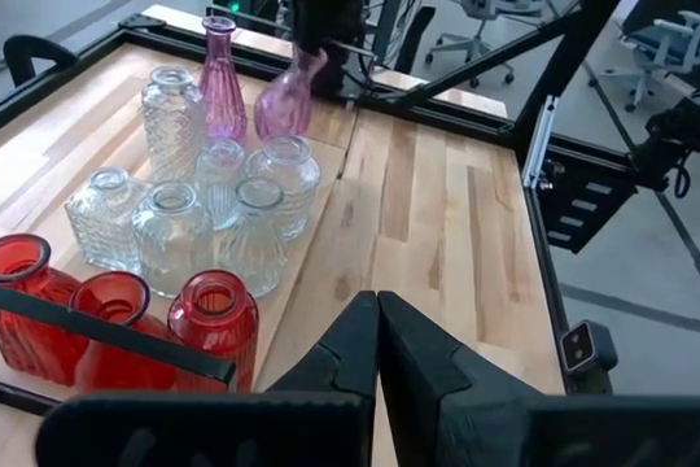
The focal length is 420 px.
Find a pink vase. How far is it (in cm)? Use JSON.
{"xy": [283, 101], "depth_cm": 44.8}
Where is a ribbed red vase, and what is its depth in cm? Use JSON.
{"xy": [110, 297], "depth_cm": 25.5}
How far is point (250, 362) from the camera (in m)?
0.268
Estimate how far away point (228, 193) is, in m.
0.397
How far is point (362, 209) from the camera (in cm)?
56.8
